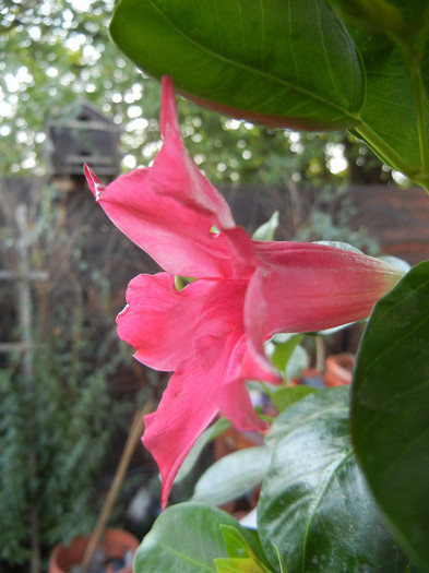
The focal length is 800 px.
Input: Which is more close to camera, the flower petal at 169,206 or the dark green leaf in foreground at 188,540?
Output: The flower petal
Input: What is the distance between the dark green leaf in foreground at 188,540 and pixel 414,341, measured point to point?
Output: 4.0 inches
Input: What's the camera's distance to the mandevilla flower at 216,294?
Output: 6.1 inches
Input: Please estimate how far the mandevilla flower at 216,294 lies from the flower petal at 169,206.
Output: 0.8 inches
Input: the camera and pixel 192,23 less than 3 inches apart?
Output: No
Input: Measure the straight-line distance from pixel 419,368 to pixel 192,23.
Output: 3.0 inches
